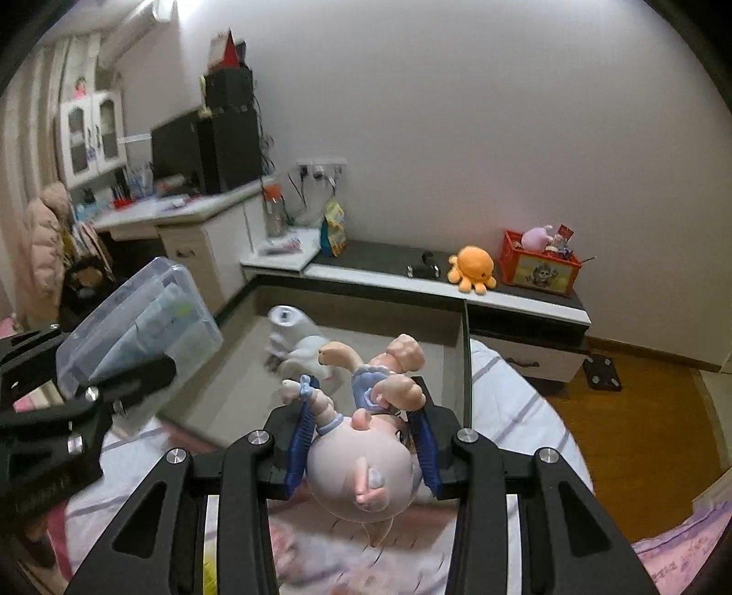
Q: Compared with the striped bed cover at <517, 403>, is the orange plush octopus at <473, 268> farther from the camera? Answer yes or no.
A: Yes
Q: So how far away from us is the red crate at <537, 266> in this picture?
A: 0.940 m
Q: Is the spot at pixel <374, 186> more than 3 m from where the picture was taken? Answer yes or no.
A: No
